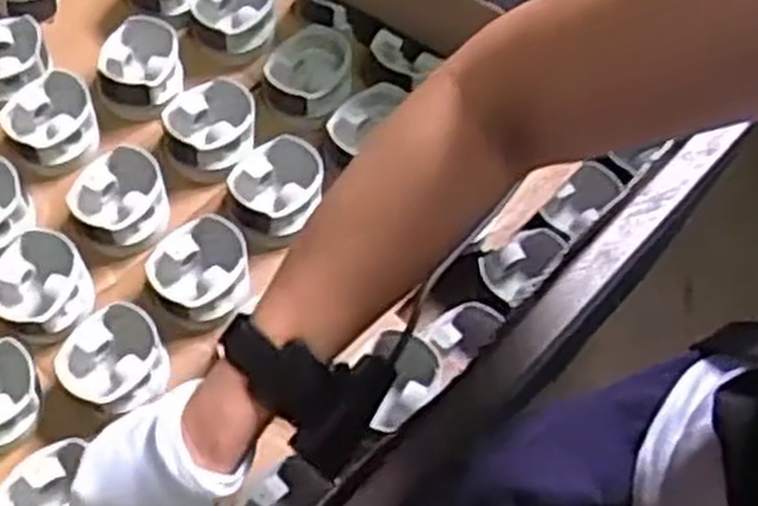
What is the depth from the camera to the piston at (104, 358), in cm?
68.3
